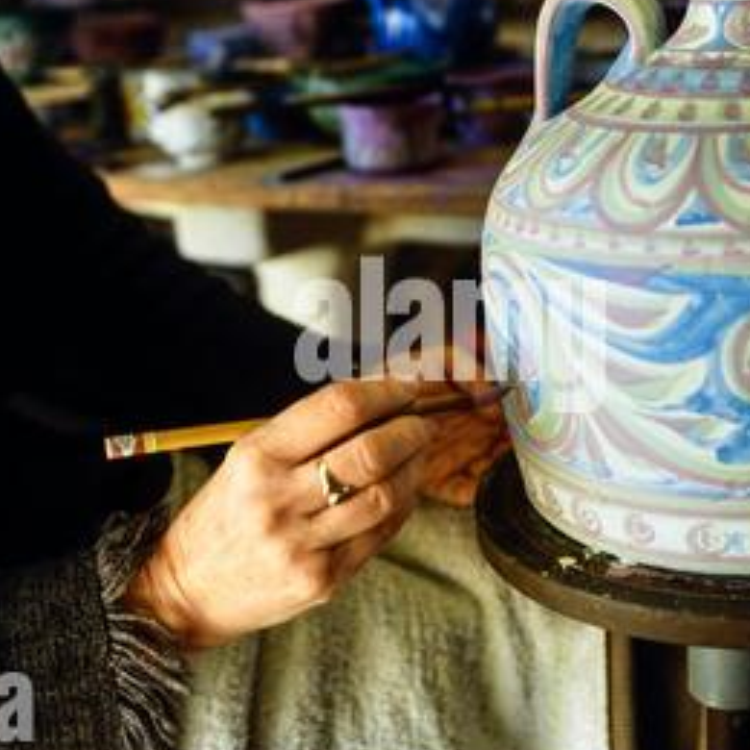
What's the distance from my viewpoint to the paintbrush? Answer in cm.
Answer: 91.6 centimeters.
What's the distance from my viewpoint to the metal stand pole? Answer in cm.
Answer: 91.1 centimeters.
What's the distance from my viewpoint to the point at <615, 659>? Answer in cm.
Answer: 105.9 centimeters.
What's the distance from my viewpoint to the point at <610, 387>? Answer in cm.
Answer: 84.6 centimeters.
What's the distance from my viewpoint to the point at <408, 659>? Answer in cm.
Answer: 107.9 centimeters.
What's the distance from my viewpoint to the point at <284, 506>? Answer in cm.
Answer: 89.3 centimeters.
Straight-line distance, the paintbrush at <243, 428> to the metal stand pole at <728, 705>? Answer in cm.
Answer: 25.5 centimeters.
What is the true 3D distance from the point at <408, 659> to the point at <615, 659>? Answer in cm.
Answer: 11.2 centimeters.
